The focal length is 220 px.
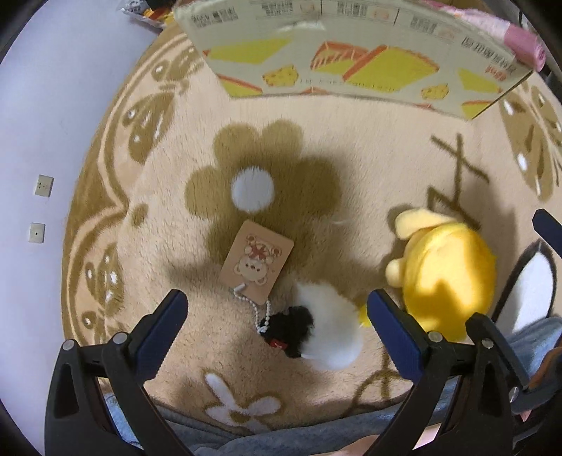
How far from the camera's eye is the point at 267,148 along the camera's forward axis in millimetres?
161

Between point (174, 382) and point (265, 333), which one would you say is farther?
point (174, 382)

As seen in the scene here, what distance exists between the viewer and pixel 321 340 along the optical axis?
0.11 m

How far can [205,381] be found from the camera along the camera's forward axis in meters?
0.15

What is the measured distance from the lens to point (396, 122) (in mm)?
146

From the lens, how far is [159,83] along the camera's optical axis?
7.76 inches

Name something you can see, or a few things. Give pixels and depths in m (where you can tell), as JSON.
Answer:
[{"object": "cardboard box", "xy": [351, 52], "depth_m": 0.098}, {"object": "card tag", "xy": [257, 266], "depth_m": 0.150}, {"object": "small black-and-white plush keychain", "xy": [318, 332], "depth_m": 0.111}, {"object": "round yellow plush", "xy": [448, 268], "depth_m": 0.096}, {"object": "white wall", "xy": [35, 105]}]

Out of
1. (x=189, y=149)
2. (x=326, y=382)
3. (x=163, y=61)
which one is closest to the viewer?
(x=326, y=382)

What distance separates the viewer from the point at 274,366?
14.7cm

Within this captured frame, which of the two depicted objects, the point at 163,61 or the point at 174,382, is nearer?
the point at 174,382

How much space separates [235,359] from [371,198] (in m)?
0.17

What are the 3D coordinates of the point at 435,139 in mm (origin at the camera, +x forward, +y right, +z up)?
(140, 137, 78)

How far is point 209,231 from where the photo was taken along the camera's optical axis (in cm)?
15.9

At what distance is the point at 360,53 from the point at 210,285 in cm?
19.7

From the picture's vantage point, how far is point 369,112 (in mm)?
150

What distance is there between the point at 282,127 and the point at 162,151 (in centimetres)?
11.5

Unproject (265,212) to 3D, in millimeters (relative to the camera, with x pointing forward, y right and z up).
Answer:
(156, -9, 12)
